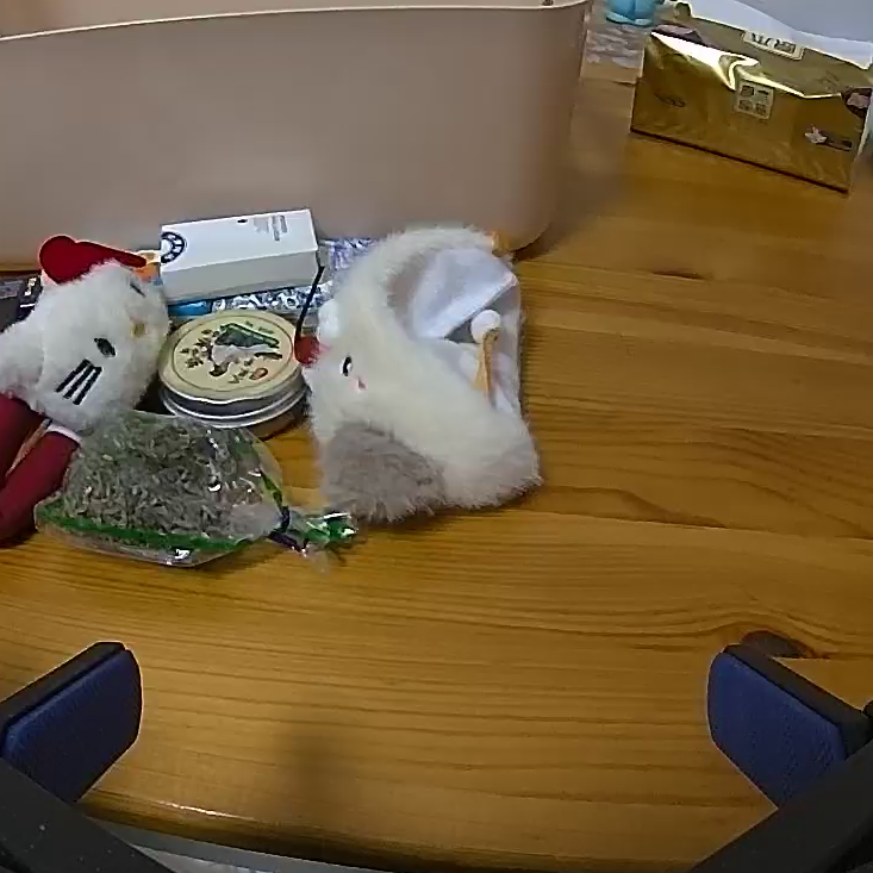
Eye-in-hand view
**If I'm looking into the lens and want the gold tissue pack moved next to the fluffy white plush, do I move it to my left or right?
A. left
B. right**
B

**If the fluffy white plush shifted slightly left in the frame, would the horizontal distance between the fluffy white plush and the gold tissue pack shrink?
A. yes
B. no**
B

